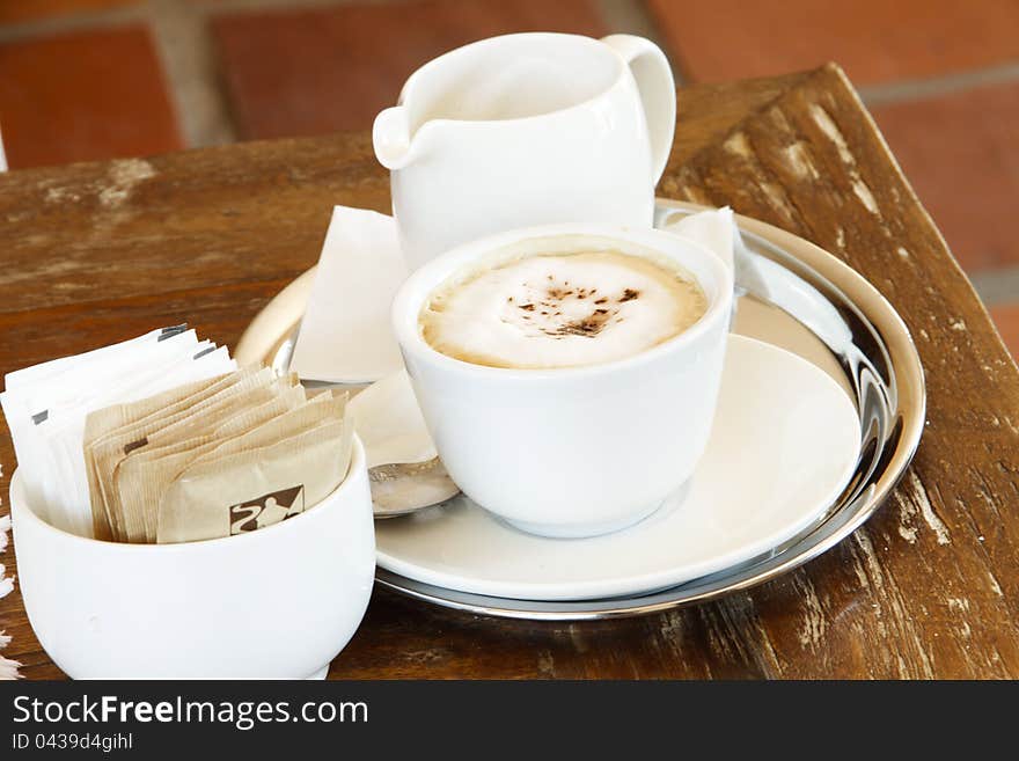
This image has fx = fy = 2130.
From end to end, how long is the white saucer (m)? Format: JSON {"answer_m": 0.143}
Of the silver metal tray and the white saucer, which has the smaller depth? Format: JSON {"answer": "white saucer"}
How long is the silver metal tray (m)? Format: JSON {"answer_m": 0.225}
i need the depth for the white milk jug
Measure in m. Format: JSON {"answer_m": 0.665}
